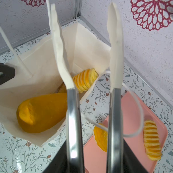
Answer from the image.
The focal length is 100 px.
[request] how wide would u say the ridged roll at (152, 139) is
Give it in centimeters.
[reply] Around 6.6cm, I'd say.
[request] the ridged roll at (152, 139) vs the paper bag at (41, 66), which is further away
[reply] The ridged roll is more distant.
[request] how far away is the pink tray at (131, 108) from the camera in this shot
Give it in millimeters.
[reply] I'd say 477mm.
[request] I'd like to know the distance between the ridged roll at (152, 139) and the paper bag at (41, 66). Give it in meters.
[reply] Just about 0.481m.
